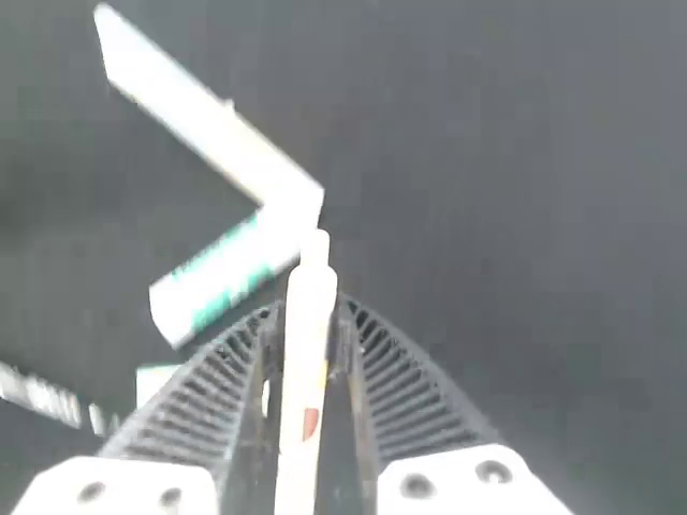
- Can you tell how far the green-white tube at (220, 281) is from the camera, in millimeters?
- 238 mm
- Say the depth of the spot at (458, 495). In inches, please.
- 2.9 in
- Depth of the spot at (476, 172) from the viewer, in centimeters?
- 26.7 cm
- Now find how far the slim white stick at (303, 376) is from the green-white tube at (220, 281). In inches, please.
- 4.8 in
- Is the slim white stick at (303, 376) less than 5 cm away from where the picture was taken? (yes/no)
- no
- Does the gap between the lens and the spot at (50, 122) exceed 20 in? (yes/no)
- no
